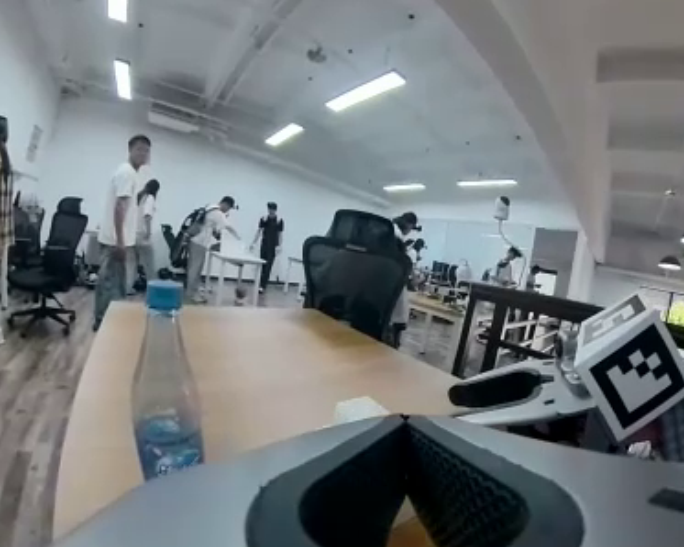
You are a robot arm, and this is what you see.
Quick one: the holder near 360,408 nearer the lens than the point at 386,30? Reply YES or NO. YES.
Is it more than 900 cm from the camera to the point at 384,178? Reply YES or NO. NO.
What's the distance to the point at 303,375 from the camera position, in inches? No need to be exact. Approximately 24 in.
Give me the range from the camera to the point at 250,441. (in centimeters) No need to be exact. Approximately 37 cm.
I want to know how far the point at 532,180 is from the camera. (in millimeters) Approximately 4400 mm.
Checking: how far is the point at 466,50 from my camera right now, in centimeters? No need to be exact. Approximately 241 cm.
